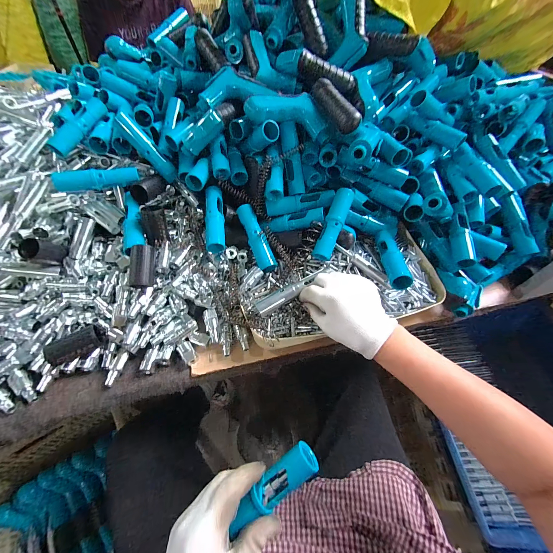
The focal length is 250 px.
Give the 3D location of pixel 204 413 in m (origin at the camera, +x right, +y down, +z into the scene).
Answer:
(-0.212, 0.406, 0.734)

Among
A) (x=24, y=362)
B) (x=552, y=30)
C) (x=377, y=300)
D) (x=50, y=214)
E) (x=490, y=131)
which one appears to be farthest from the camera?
(x=552, y=30)

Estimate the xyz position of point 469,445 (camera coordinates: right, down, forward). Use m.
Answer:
(0.218, 0.191, 0.282)

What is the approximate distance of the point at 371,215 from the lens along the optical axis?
449mm

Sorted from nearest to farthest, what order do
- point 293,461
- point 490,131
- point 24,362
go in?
point 293,461
point 24,362
point 490,131

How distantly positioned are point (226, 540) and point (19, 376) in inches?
14.69

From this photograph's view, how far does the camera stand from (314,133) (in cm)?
41.8

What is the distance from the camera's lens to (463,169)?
18.38 inches

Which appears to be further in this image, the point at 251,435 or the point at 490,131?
the point at 251,435

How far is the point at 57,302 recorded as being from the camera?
406 millimetres

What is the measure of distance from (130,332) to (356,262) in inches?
14.52

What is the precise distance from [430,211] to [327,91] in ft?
0.849

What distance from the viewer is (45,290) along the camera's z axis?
410 mm

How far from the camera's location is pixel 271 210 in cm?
43.4

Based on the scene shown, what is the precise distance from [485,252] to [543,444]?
0.308m

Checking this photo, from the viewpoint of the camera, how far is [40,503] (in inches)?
24.96

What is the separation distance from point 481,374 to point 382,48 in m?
0.743

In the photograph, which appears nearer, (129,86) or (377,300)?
(377,300)

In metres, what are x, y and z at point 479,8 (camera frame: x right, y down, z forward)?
(0.434, -0.574, 0.533)

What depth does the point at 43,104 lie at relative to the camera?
1.717 feet

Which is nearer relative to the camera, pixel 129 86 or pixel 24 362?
pixel 24 362

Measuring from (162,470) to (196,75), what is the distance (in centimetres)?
85.0

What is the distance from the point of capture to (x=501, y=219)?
0.492 meters
